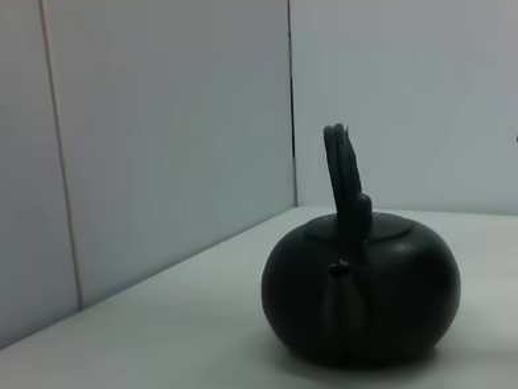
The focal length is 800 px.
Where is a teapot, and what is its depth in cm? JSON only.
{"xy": [361, 293], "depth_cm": 48.3}
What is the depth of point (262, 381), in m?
0.53
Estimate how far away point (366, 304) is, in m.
0.49
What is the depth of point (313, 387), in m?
0.52
